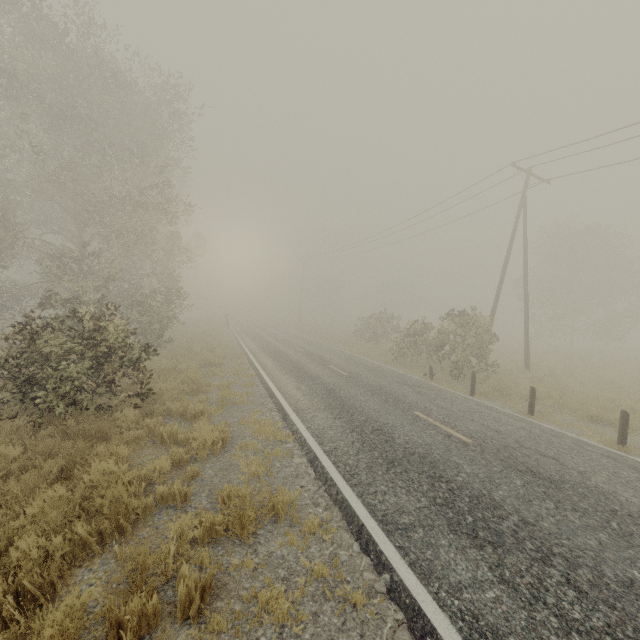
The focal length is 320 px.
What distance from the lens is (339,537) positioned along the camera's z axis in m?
4.52

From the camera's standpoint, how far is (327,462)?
6422 mm

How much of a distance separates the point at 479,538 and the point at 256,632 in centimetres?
305

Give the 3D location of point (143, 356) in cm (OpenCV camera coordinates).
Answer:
(-496, 103, 899)

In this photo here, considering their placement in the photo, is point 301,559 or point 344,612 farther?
point 301,559

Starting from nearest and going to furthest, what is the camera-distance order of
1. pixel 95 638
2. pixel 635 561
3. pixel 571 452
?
pixel 95 638, pixel 635 561, pixel 571 452

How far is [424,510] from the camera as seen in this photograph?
495 cm

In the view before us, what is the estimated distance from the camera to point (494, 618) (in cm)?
326

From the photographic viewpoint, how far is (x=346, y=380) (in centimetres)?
1342

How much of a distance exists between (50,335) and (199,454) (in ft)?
16.3

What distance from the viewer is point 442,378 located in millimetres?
16406

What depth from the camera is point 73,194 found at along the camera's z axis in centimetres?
1692

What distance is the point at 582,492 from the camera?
562cm

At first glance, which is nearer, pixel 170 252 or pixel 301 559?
pixel 301 559

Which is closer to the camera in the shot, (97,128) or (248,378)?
(248,378)

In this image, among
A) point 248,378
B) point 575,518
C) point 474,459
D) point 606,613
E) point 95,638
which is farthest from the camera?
point 248,378

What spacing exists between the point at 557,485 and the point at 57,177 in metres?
21.7

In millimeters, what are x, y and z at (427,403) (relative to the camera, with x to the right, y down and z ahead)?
(3596, 2793, 10703)

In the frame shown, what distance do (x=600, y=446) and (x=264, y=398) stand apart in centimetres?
953

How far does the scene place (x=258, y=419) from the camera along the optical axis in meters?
8.56
